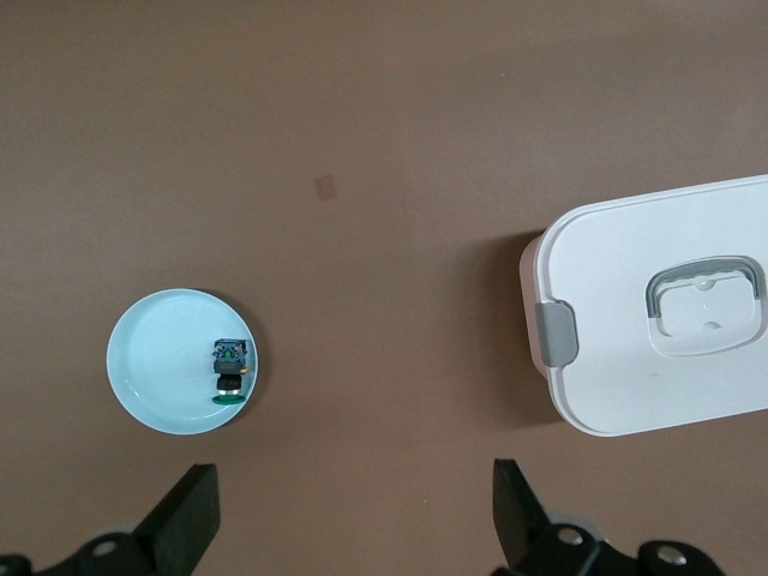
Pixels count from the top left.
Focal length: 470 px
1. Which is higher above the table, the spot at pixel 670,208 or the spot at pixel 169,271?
The spot at pixel 670,208.
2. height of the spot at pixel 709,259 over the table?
0.150 metres.
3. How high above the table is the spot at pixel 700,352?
0.150 metres.
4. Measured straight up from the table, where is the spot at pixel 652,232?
0.148 metres.
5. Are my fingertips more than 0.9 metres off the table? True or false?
False.
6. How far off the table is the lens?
0.593 metres.
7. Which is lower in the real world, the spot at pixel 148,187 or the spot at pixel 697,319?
The spot at pixel 148,187.
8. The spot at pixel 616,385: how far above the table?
0.146 metres.
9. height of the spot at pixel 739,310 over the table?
0.153 metres.
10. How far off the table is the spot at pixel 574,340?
0.151 metres.
